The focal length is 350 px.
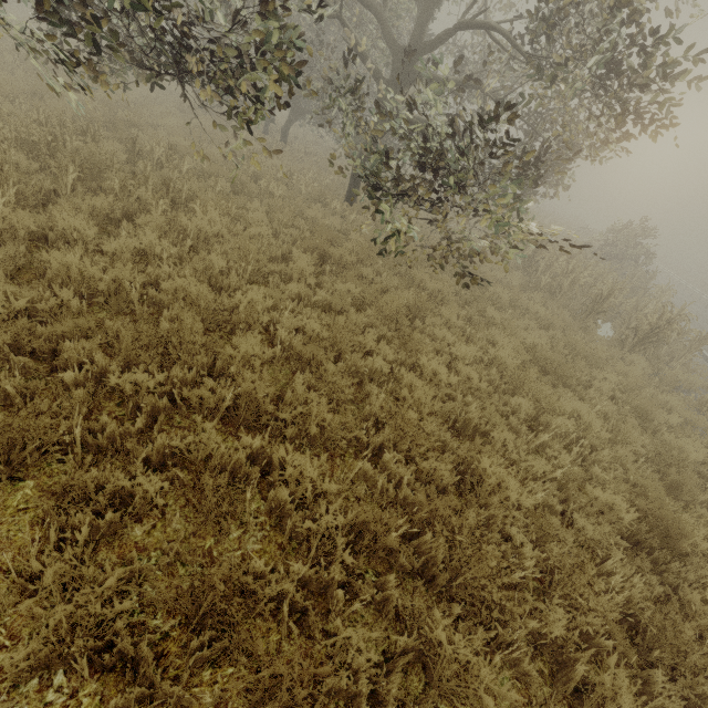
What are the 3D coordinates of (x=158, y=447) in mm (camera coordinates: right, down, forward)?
(-1693, 811, 3070)

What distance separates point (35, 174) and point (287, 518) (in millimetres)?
7539

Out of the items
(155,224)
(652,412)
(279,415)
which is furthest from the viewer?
(652,412)

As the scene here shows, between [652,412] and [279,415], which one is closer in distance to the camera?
[279,415]

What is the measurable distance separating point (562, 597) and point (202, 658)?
3201mm

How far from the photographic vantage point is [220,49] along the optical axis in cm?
449

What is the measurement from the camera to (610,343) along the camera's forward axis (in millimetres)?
10664

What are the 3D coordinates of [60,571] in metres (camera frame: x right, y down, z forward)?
(-1.72, 1.27, 2.08)

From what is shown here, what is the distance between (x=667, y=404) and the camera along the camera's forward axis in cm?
833

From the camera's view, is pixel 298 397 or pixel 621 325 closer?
pixel 298 397

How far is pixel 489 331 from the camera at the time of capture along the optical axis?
7.80 meters

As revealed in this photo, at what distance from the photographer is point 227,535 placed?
3.01 metres

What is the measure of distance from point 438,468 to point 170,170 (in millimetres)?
8183

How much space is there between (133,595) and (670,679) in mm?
4892

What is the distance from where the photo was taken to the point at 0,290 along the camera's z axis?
3.76m

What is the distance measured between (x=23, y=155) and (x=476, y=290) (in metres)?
9.87

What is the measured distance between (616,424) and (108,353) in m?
7.76

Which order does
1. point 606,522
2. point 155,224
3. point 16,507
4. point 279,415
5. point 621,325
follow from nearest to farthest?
1. point 16,507
2. point 279,415
3. point 606,522
4. point 155,224
5. point 621,325

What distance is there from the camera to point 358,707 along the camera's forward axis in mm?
2375

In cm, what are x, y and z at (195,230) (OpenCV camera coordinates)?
(-281, -219, 628)

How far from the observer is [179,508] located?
3.05m

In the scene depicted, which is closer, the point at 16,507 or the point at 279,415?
the point at 16,507

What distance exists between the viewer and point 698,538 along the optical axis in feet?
14.4
